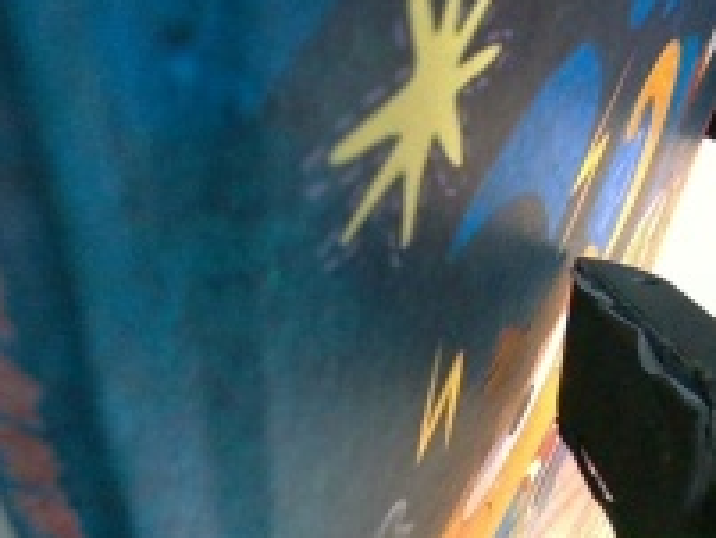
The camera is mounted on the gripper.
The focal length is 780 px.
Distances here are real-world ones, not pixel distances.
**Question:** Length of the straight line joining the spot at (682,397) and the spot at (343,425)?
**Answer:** 0.036 m

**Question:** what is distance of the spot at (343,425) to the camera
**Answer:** 0.061 m

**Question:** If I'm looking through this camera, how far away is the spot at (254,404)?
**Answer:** 0.047 m

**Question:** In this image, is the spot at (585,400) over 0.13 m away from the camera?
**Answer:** no

